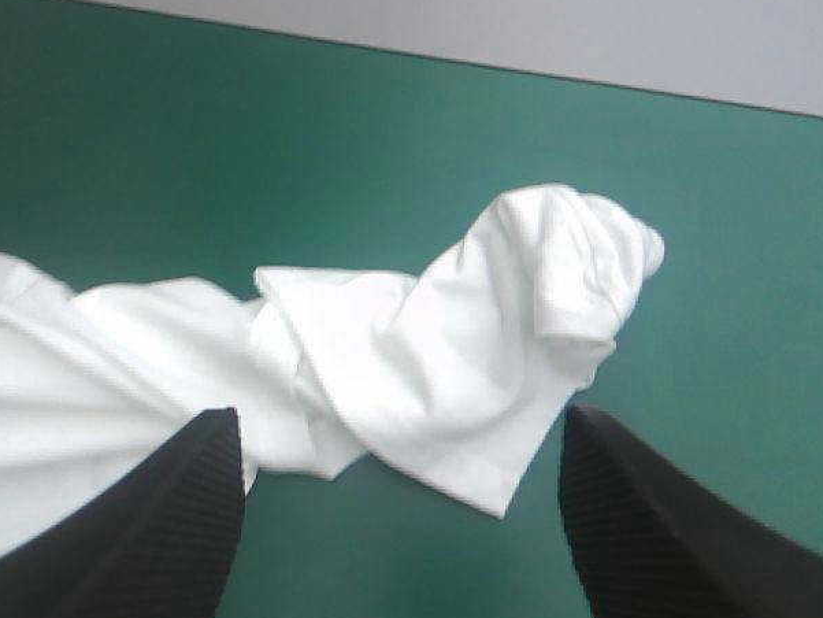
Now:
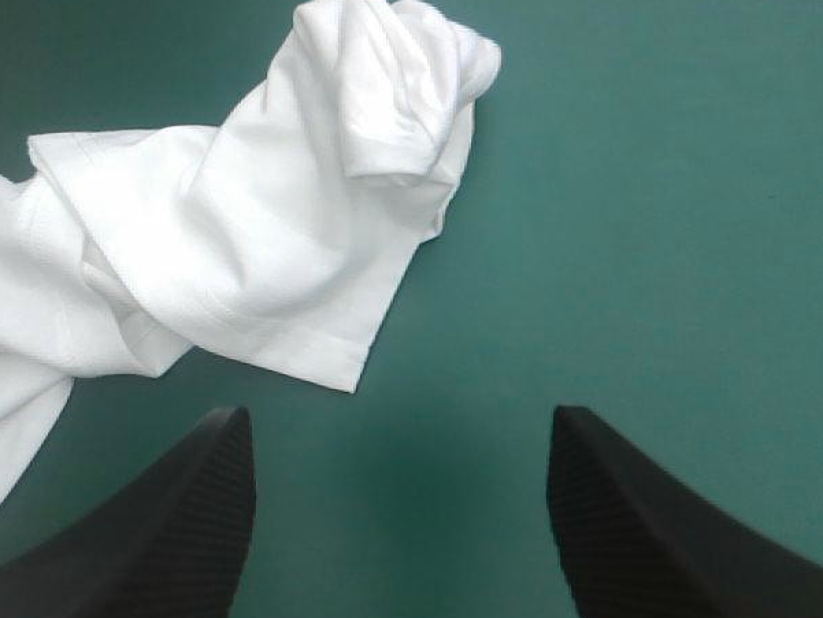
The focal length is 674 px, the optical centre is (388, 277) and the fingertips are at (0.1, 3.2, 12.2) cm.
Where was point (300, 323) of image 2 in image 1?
[464, 448]
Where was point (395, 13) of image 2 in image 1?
[589, 209]
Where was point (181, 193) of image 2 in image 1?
[380, 329]
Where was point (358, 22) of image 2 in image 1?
[558, 213]
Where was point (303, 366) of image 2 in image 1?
[462, 487]
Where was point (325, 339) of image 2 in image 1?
[483, 465]
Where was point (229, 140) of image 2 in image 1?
[426, 290]
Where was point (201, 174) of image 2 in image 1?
[400, 315]
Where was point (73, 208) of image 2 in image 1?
[295, 332]
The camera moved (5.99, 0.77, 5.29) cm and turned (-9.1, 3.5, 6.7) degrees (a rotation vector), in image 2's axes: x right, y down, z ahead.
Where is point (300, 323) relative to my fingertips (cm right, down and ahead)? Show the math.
Match in image 1: (464, 448)
Lens distortion: small
Corrected for the turn = (464, 448) rotated by (9.1, -3.5, -6.7) degrees = (434, 330)
Disparity in x = 434 - 300 = 134 px
Pixels from centre = 434 - 388 = 46 px
Depth = (focal length * move right - pixels from centre * move ahead) / disparity = (674 * 5.99 - 46 * 5.29) / 134 = (4037.26 - 243.34) / 134 = 3793.92 / 134 = 28.3 cm
Right of the camera = (x - centre x) * depth / focal length = (300 - 388) * 28.3 / 674 = -3.7 cm
Down from the camera = (y - centre y) * depth / focal length = (323 - 277) * 28.3 / 674 = 1.9 cm
Offset = (right, down, depth) - fingertips = (-3.7, 1.9, 28.3) - (0.1, 3.2, 12.2) = (-3.8, -1.3, 16.1) cm
Would the fingertips close on that exact spot? no
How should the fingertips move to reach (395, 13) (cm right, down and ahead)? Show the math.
Match in image 1: (589, 209)
Lens distortion: small
Corrected for the turn = (589, 209) rotated by (9.1, -3.5, -6.7) degrees = (535, 79)
Disparity in x = 535 - 395 = 140 px
Pixels from centre = 535 - 388 = 147 px
Depth = (focal length * move right - pixels from centre * move ahead) / disparity = (674 * 5.99 - 147 * 5.29) / 140 = (4037.26 - 777.63) / 140 = 3259.63 / 140 = 23.3 cm
Right of the camera = (x - centre x) * depth / focal length = (395 - 388) * 23.3 / 674 = 0.2 cm
Down from the camera = (y - centre y) * depth / focal length = (13 - 277) * 23.3 / 674 = -9.1 cm
Offset = (right, down, depth) - fingertips = (0.2, -9.1, 23.3) - (0.1, 3.2, 12.2) = (0.1, -12.3, 11.1) cm
Would the fingertips close on that exact spot? no
